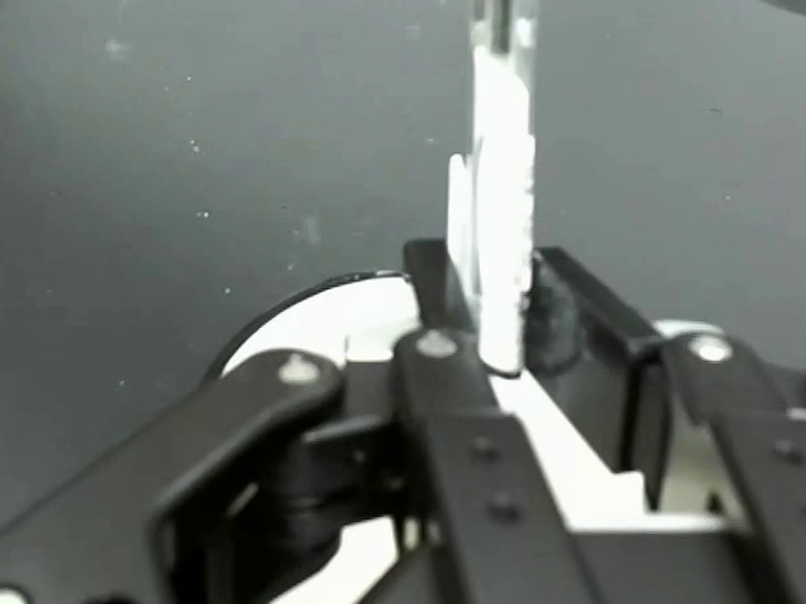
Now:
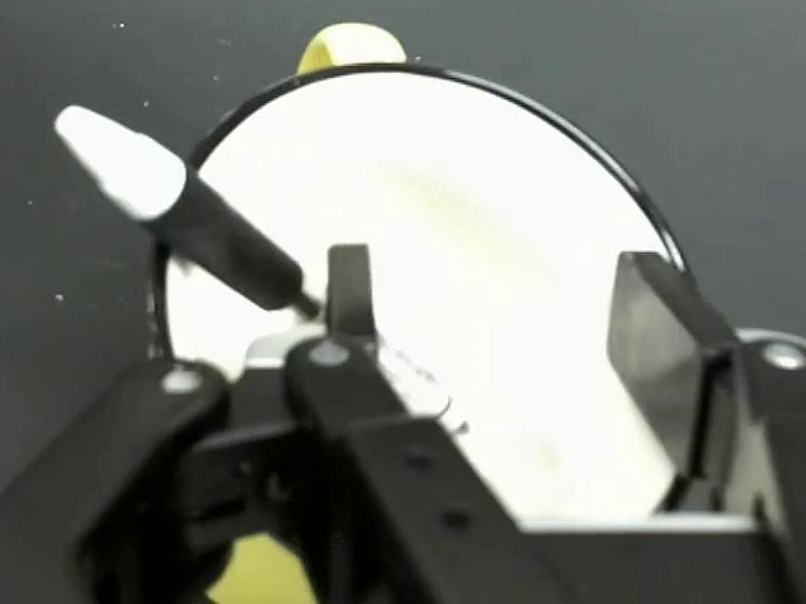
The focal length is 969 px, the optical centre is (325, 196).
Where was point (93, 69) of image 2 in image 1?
[179, 258]
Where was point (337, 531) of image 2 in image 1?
on the gripper
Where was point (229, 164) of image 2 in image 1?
hidden
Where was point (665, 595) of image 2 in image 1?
on the gripper
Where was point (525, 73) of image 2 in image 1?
hidden
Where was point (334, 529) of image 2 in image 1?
on the gripper
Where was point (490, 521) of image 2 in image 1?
on the gripper
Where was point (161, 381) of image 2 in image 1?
on the gripper
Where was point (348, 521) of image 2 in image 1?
on the gripper
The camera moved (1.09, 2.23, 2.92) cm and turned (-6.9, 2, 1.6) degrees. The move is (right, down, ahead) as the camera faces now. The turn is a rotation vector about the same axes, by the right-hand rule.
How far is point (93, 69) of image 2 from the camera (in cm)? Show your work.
Match in image 1: (179, 258)
Lens distortion: small
Without the rotation = (179, 258) rotated by (6.9, -2, -1.6) degrees = (144, 146)
Parallax in y = 146 - 69 = 77 px
Pixels from centre = 146 - 196 = -50 px
Depth = (focal length × move down - pixels from centre × move ahead) / parallax = (969 × 2.23 - (-50) × 2.92) / 77 = (2160.87 - (-146)) / 77 = 2306.87 / 77 = 30.0 cm
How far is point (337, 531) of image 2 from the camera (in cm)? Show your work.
Match in image 1: it moves with the camera, so can't triangulate
Depth ≈ 10.2 cm
